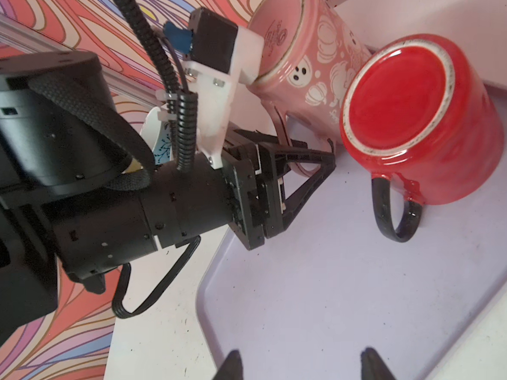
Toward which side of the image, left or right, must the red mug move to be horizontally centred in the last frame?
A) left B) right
A
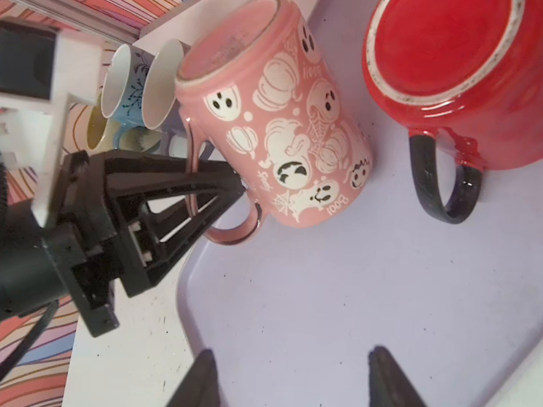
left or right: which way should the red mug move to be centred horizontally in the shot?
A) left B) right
A
